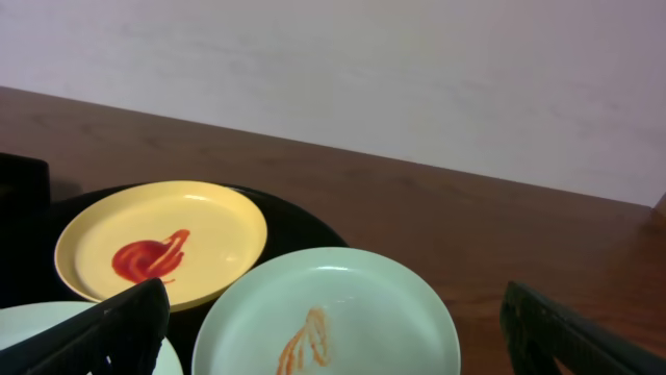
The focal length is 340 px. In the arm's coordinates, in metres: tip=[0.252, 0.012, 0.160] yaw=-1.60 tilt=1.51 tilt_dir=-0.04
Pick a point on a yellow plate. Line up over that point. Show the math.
Yellow plate: at (209, 220)
Where the gripper would land: below the image
Error right in the image ≈ -0.118 m
Error up in the image ≈ 0.239 m
Image right, in the arm's axes = (cos(yaw), sin(yaw)) = (cos(-1.60), sin(-1.60)) = (-0.029, -1.000)
Image up, in the arm's axes = (-sin(yaw), cos(yaw)) = (1.000, -0.029)
Move = error right × image right + error up × image up = -0.118 × (-0.029, -1.000) + 0.239 × (1.000, -0.029) = (0.242, 0.111) m
Goal = tip + move = (0.252, 0.012) + (0.242, 0.111) = (0.494, 0.123) m
Distance to move = √(0.242² + 0.111²) = 0.266 m
Lined up to begin with (within 0.02 m)? 0.266 ≥ 0.02, so no
